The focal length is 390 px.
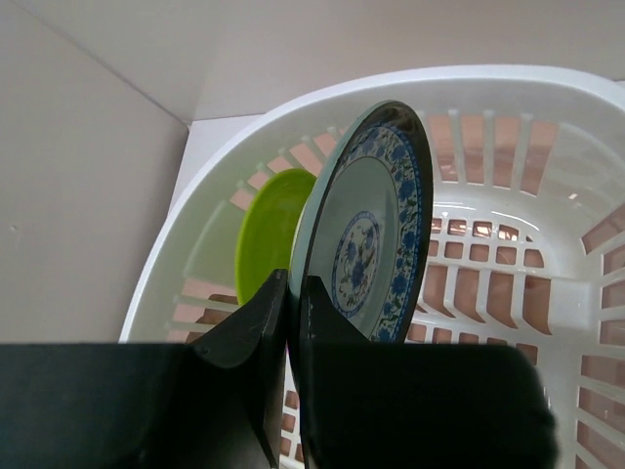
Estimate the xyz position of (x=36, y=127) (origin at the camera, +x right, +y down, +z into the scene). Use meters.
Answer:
(-0.294, -0.118, 0.404)

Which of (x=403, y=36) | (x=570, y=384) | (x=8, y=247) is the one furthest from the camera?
(x=8, y=247)

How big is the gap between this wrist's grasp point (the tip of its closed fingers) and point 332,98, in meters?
0.161

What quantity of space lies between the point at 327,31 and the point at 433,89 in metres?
0.153

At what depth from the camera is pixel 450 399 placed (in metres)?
0.031

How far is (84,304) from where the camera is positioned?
18.18 inches

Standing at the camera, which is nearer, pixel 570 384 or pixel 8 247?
pixel 570 384

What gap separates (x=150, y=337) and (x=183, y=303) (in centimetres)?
3.6

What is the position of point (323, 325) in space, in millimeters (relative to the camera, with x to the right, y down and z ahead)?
(3, 21, 92)

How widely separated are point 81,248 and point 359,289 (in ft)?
1.304

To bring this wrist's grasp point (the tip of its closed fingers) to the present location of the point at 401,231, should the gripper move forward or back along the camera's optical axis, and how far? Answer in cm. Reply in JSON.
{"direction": "forward", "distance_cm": 7.2}

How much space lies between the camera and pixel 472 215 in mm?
351

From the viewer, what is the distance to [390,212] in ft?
0.684

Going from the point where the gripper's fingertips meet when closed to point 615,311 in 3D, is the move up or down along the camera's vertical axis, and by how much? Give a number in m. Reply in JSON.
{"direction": "down", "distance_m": 0.026}

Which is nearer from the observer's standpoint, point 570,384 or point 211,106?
point 570,384

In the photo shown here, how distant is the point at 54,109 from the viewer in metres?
0.419

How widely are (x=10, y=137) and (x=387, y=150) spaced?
1.308ft

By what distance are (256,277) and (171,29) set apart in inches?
10.85

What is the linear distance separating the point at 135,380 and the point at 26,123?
1.572 ft

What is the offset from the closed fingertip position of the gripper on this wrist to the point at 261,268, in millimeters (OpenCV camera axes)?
(-32, 6, 137)

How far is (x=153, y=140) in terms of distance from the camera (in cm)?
53.7

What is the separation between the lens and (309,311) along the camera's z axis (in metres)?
0.102

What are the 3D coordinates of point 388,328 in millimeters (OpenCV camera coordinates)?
(45, 54, 226)

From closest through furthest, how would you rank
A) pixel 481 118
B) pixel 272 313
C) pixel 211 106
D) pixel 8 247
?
pixel 272 313, pixel 481 118, pixel 8 247, pixel 211 106

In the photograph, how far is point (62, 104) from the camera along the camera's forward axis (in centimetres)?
42.6

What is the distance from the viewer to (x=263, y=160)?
307 mm

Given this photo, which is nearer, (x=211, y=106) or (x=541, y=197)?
(x=541, y=197)
